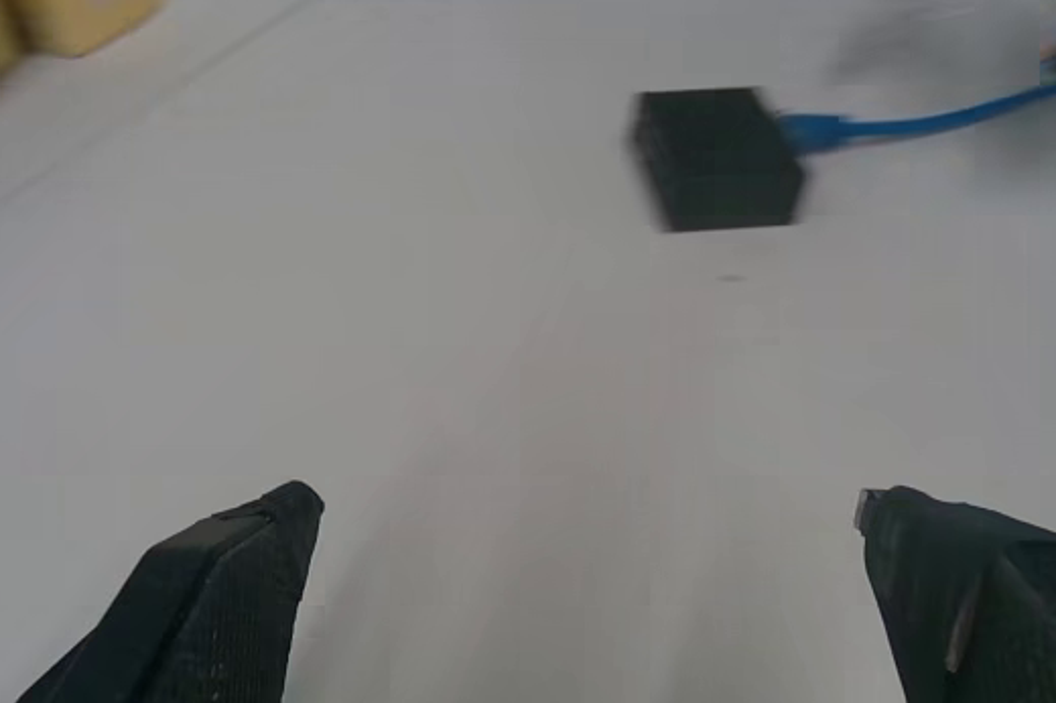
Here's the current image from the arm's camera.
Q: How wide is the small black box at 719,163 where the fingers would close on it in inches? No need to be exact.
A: It's about 2 in across.
